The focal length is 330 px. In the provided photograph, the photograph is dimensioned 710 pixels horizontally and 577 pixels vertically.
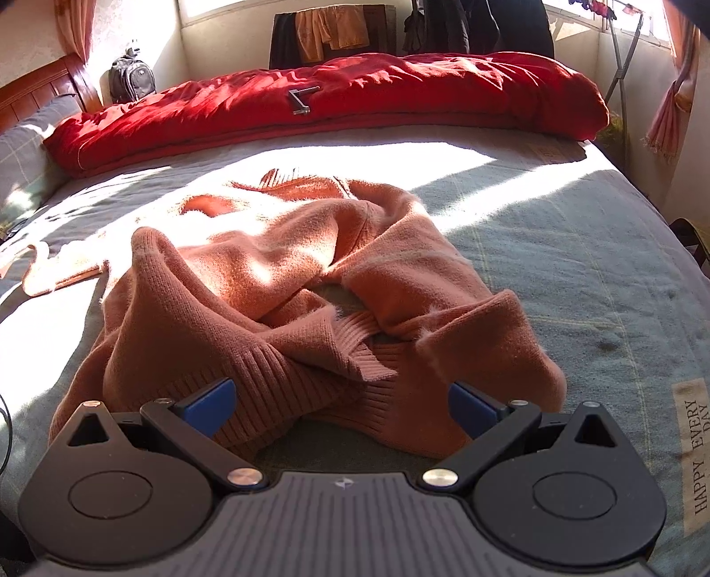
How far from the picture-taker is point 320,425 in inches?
9.06

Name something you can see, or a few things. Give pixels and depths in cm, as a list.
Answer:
- bed (577, 249): 34.0 cm
- ribbed hem (311, 382): 20.2 cm
- orange knit sweater (284, 284): 27.8 cm
- red duvet (355, 98): 62.8 cm

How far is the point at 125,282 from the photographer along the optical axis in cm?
32.1

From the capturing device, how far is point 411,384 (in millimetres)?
235

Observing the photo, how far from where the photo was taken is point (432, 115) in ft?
2.066

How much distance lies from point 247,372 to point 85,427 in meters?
0.118

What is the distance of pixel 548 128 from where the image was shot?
599 millimetres

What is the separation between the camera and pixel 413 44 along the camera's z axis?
1.366m

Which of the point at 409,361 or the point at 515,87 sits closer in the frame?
the point at 409,361

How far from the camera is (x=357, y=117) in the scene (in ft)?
2.140

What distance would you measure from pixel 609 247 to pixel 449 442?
36.4 cm

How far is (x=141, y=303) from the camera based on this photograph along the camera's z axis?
0.168 meters

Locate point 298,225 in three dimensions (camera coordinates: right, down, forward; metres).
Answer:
(-0.043, -0.078, 0.315)

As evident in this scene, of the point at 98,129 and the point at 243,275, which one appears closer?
the point at 243,275

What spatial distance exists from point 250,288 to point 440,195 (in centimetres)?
29.9

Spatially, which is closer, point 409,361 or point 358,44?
point 409,361

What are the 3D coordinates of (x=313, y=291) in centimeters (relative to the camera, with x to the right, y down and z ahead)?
(-2.8, -1.3, 31.1)

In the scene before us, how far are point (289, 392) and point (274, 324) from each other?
3.83 inches
